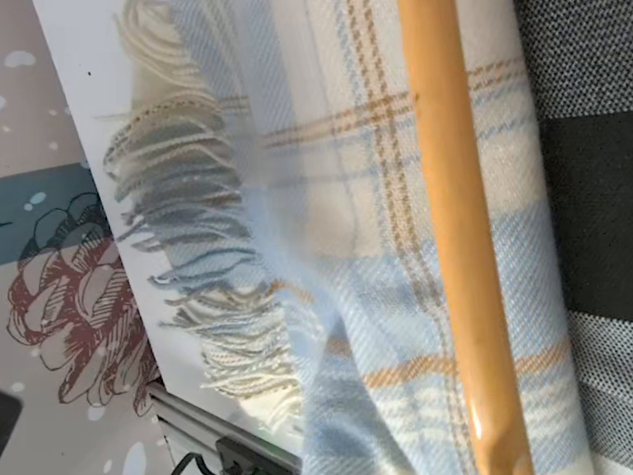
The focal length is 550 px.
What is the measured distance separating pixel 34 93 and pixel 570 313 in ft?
2.333

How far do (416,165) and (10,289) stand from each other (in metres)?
0.680

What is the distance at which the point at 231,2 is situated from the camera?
25.9 centimetres

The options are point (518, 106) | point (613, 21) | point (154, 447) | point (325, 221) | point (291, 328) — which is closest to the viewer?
point (613, 21)

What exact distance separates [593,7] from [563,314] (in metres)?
0.105

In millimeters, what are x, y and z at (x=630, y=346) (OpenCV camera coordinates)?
(117, 39, 186)

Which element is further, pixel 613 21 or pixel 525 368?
pixel 525 368

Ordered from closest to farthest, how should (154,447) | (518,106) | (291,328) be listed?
(518,106), (291,328), (154,447)

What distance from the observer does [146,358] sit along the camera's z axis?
2.728 feet

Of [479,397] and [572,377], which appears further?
[572,377]

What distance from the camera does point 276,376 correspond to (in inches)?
15.46

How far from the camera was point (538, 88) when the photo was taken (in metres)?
0.193

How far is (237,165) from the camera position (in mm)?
362

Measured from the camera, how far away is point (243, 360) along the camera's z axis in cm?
40.5

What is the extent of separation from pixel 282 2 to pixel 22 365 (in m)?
0.669

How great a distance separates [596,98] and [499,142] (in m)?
0.037

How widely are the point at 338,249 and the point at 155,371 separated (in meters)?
0.666

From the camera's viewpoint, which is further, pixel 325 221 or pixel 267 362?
pixel 267 362

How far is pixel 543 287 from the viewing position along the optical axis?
19.1cm

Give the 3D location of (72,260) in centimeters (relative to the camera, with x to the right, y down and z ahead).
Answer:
(-26.9, 2.7, 79.1)

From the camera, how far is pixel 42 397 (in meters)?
0.780

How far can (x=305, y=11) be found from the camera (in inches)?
7.89

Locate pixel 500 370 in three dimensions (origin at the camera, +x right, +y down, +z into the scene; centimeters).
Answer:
(3.4, 2.3, 9.7)
